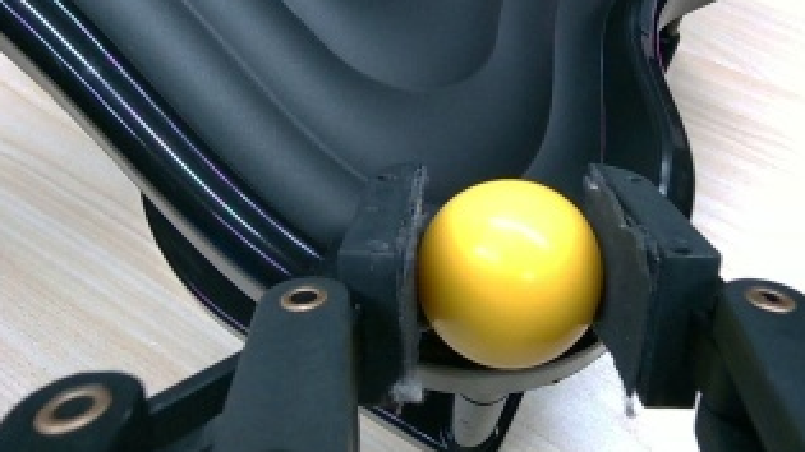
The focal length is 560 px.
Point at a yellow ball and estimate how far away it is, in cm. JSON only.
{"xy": [507, 269], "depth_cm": 8.5}
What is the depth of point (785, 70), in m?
0.333
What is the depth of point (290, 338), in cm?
6.3
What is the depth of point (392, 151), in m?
0.140
